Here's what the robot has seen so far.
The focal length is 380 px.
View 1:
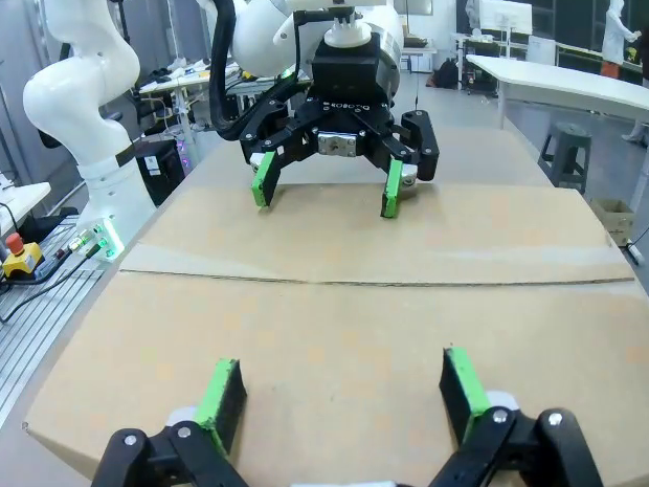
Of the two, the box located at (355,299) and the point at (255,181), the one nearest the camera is the box located at (355,299).
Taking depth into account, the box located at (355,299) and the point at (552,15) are 637.7 centimetres apart.
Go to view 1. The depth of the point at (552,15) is 424.9 centimetres.
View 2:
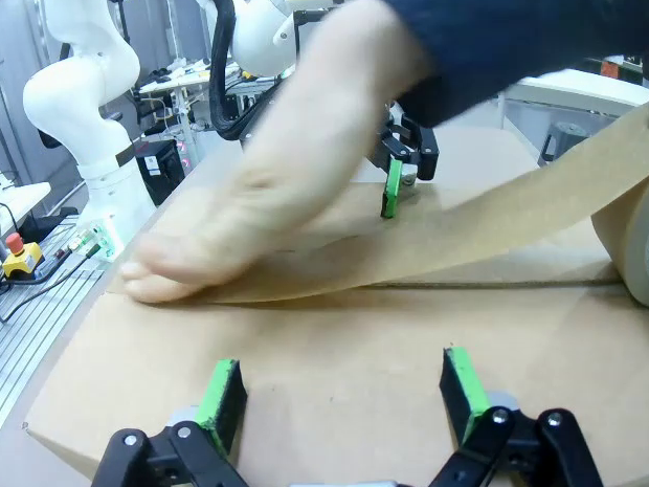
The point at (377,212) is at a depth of 26.7 centimetres.
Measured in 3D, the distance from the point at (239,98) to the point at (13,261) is 153.7 centimetres.
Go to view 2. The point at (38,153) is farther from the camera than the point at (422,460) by 233.3 centimetres.
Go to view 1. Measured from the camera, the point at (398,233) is 24.1 centimetres away.
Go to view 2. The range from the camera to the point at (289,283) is 21.0 centimetres.
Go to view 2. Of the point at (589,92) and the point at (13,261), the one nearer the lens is the point at (13,261).
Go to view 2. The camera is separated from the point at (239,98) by 191.0 centimetres.
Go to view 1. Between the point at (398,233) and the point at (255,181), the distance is 10.5 centimetres.
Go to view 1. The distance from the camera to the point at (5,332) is 51.9 centimetres.
